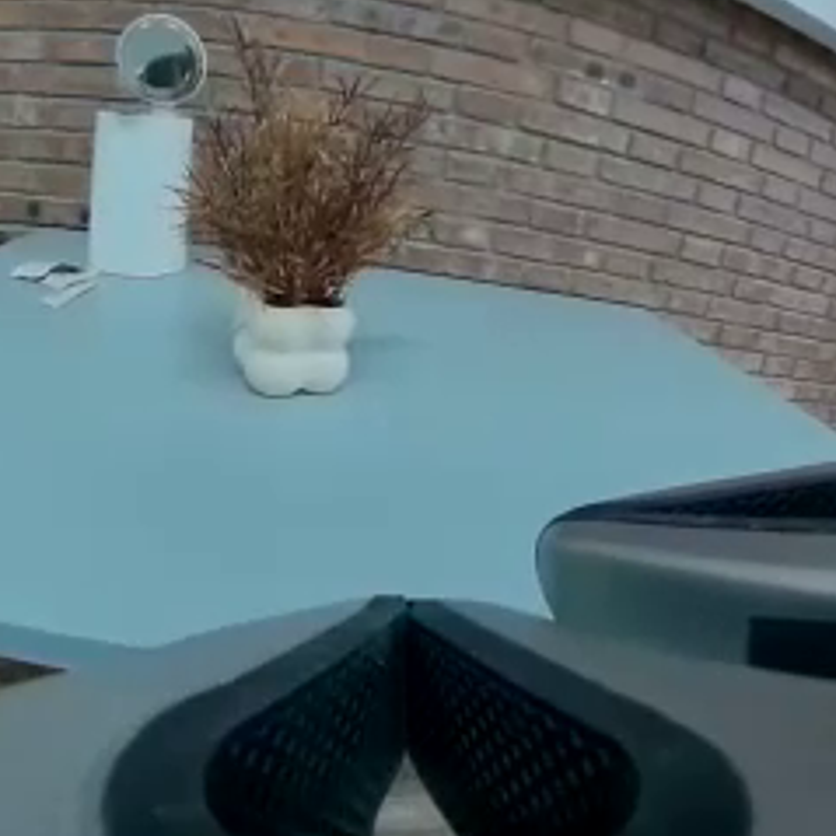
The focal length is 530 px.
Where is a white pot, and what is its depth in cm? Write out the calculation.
Pixel: (285, 348)
Edge pixels: (235, 343), (346, 358)
Apparent size = sqrt((346 - 235)**2 + (358 - 343)**2) = 112 px
Actual size ~ 9.2 cm
Depth = focal length * actual size / apparent size = 530 * 9.2 / 112 = 43.5 cm
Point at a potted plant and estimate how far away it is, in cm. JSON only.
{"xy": [299, 187], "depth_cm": 36.1}
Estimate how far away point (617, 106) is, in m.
0.902
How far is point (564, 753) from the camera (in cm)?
6.3
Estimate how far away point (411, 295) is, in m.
0.803
